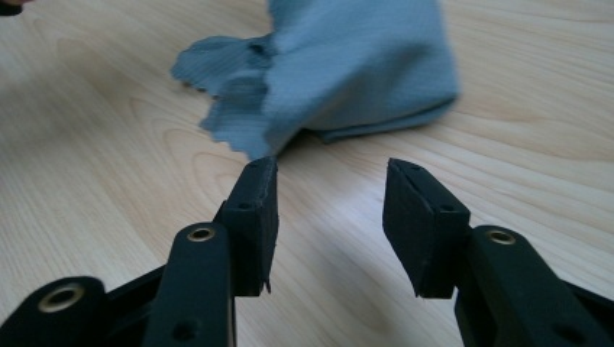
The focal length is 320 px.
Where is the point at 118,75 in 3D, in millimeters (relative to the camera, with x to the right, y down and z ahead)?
(-135, -70, 224)

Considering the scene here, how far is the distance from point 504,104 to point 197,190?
0.165 metres

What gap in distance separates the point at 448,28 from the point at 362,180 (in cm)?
13.2

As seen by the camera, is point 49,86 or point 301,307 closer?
point 301,307

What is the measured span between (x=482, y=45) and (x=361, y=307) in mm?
173

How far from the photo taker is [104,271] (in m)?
0.141

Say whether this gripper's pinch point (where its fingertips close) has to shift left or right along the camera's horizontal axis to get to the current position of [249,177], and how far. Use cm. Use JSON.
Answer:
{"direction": "left", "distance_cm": 2.5}

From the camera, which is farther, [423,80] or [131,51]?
[131,51]

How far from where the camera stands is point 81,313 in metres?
0.052

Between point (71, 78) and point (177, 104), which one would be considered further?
point (71, 78)

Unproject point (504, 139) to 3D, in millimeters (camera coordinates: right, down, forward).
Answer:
(96, -16, 152)

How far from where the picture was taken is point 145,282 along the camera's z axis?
0.063 m

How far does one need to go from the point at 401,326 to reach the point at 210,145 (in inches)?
5.05

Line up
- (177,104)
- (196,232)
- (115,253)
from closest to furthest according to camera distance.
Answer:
(196,232) → (115,253) → (177,104)

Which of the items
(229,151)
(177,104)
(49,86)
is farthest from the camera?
(49,86)

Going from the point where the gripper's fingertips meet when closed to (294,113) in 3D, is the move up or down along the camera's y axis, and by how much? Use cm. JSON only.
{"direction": "up", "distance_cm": 3.3}

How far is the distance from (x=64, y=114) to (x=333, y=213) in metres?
0.193

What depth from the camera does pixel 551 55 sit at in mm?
180

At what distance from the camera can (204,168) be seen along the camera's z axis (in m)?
0.166

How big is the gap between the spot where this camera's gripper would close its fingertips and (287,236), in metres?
0.038

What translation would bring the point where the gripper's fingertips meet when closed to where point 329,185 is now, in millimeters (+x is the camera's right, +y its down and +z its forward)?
(2, -1, 38)

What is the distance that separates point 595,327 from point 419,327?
73mm

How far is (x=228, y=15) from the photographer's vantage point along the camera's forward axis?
251 millimetres

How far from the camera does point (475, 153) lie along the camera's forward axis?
150 millimetres

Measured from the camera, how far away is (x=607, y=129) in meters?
0.148

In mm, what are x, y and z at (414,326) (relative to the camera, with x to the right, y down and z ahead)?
(39, 55, 113)

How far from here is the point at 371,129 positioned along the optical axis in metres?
0.161
